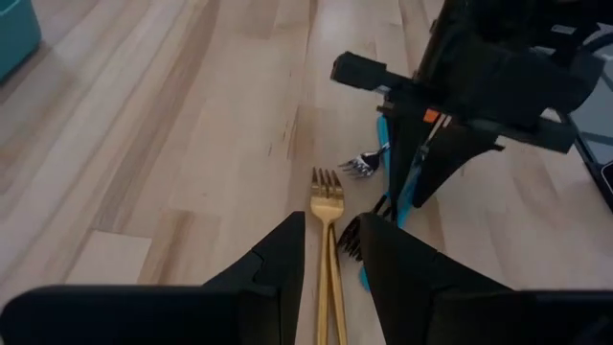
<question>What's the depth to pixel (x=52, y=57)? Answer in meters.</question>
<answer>0.304 meters</answer>
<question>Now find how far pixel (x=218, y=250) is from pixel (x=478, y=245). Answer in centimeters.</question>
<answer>21.7 centimeters</answer>
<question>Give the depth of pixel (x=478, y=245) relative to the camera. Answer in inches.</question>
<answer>10.5 inches</answer>
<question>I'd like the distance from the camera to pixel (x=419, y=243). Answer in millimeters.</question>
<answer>79 millimeters</answer>
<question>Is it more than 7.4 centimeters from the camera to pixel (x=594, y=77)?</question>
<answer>yes</answer>
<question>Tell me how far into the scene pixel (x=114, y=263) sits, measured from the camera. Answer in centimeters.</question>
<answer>21.0 centimeters</answer>
